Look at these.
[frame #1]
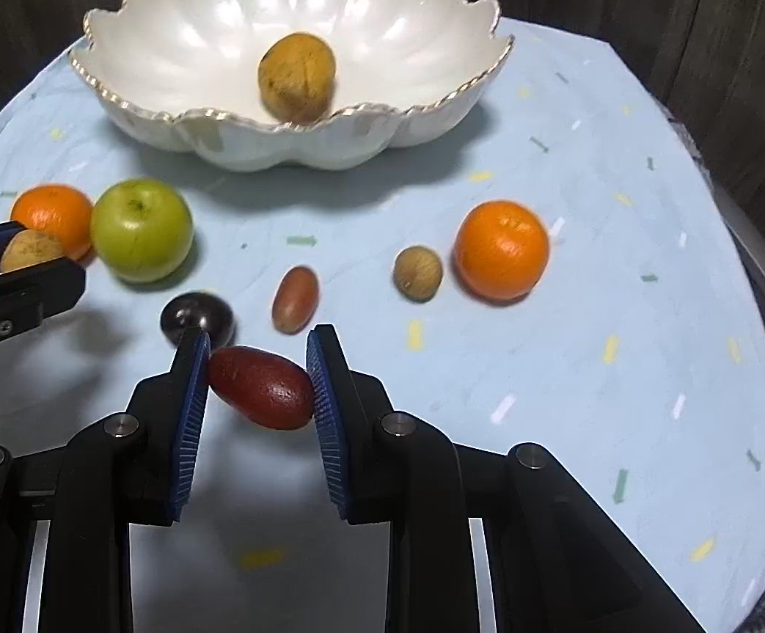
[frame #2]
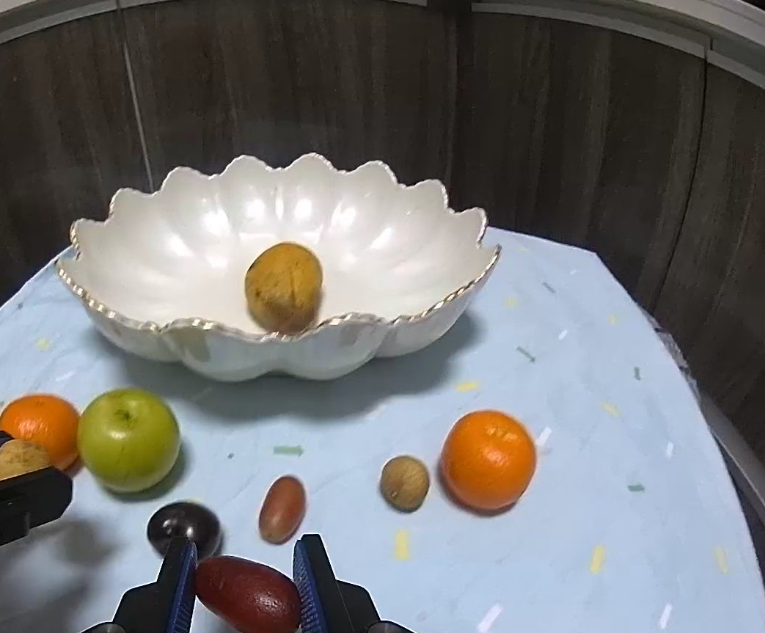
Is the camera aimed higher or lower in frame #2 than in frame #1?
higher

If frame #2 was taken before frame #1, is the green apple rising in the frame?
yes

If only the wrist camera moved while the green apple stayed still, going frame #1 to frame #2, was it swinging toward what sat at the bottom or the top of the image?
the top

